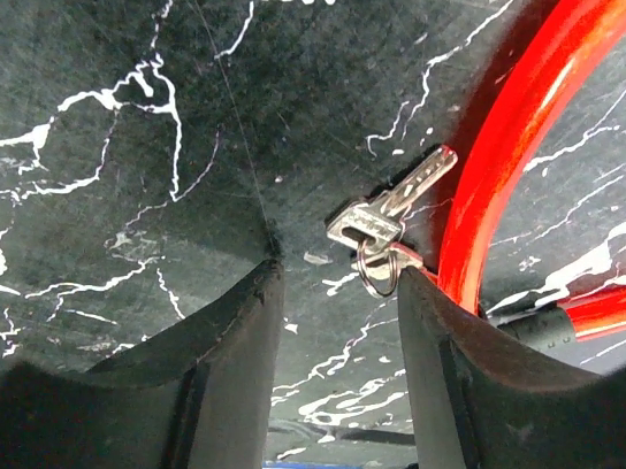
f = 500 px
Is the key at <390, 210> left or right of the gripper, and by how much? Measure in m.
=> 0.014 meters right
